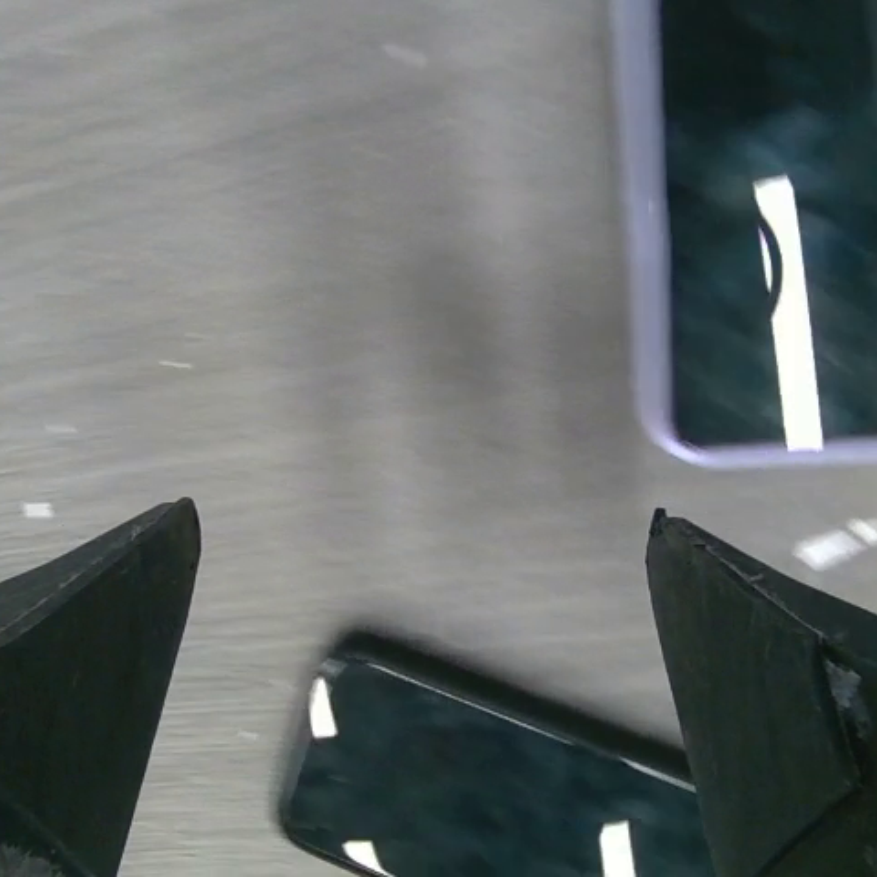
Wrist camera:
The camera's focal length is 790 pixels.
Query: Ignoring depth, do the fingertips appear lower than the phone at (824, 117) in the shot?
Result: Yes.
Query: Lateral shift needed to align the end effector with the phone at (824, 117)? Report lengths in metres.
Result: Right: 0.087 m.
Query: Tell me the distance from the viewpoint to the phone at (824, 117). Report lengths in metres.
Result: About 0.169 m.
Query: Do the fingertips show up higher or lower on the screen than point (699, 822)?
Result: Higher.
